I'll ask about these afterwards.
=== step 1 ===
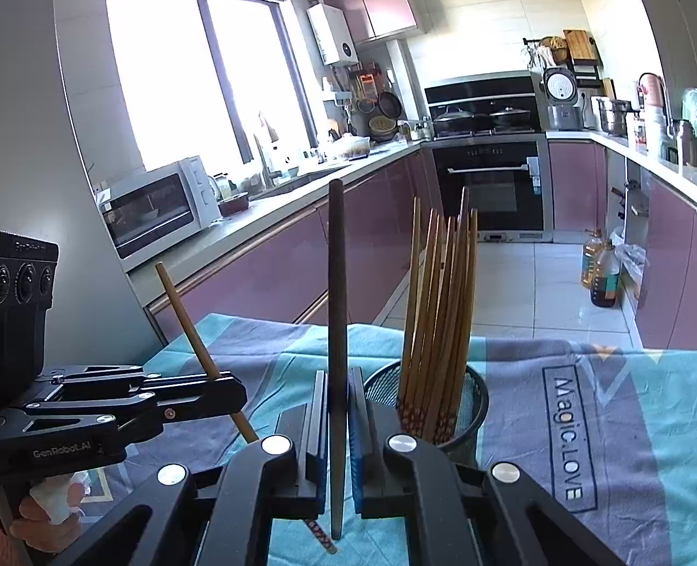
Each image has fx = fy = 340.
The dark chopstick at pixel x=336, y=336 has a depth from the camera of 4 in.
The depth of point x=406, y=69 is 90 in.
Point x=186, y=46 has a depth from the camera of 50 in.
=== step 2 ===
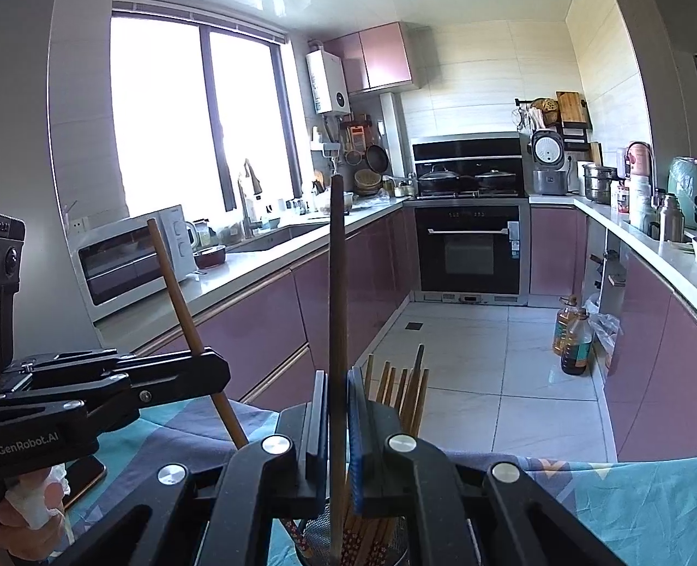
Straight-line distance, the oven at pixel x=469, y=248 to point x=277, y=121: 63 in.
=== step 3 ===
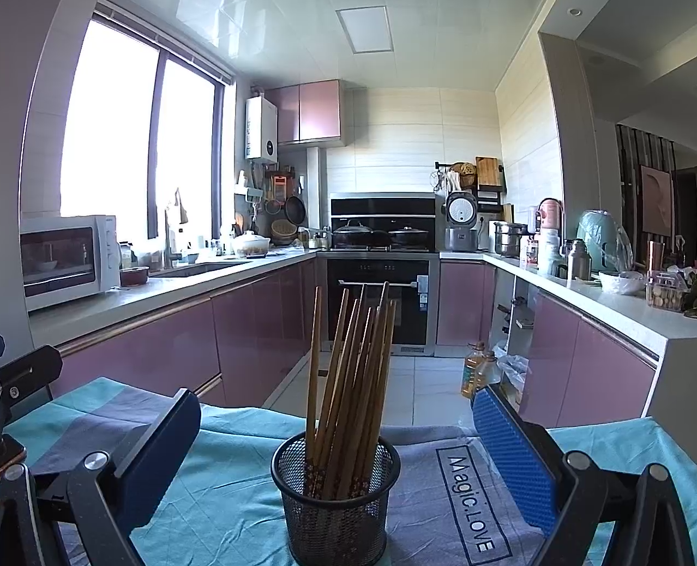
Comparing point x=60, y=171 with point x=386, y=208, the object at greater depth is point x=386, y=208.
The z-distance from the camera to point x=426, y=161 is 105 in.
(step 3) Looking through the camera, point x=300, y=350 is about 87 in away.
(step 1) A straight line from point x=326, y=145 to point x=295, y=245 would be 55 in long.
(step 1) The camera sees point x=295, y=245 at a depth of 42 in.
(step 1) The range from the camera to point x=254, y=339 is 19 in.
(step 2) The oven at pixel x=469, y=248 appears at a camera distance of 87 in.
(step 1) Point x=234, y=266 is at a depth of 33 in.
